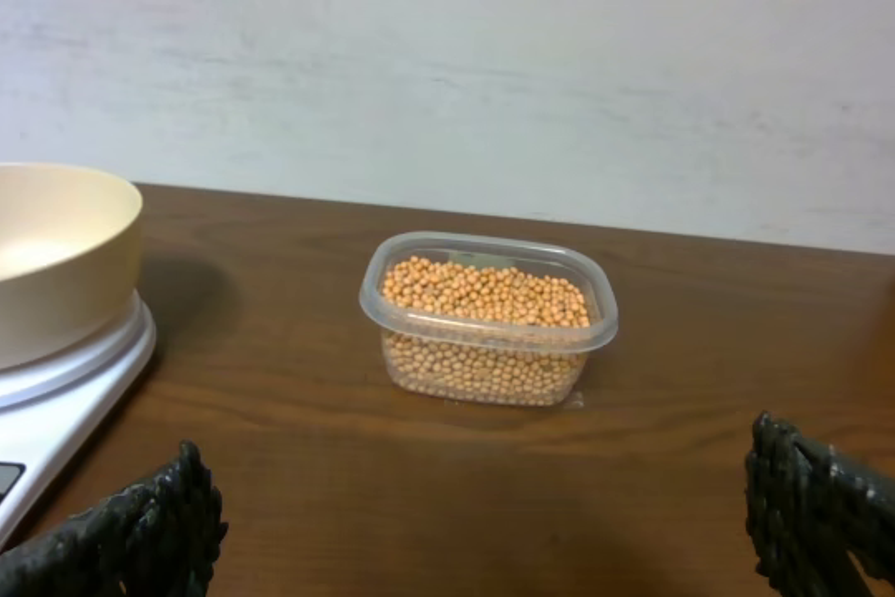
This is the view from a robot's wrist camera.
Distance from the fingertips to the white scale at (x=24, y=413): 29.2 centimetres.
